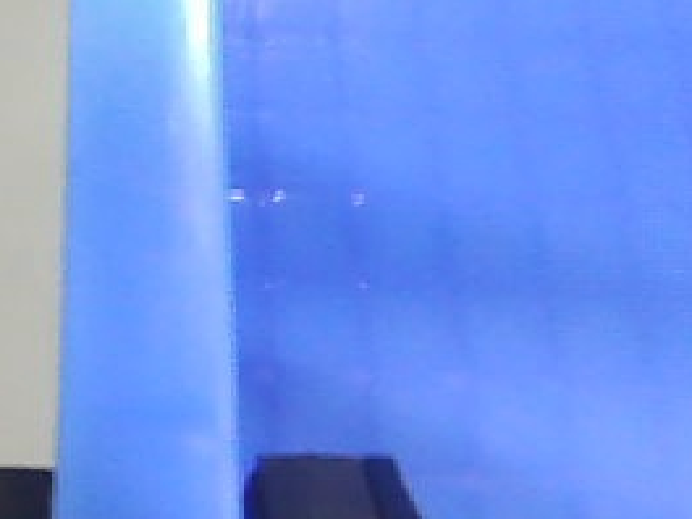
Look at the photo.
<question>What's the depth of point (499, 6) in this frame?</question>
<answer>~31.8 cm</answer>
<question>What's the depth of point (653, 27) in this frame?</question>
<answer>~32.2 cm</answer>
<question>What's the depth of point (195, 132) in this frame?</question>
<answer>~11.2 cm</answer>
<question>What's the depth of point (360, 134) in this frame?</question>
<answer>~32.3 cm</answer>
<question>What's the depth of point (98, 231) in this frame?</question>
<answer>~10.5 cm</answer>
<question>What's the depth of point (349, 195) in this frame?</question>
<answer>~31.8 cm</answer>
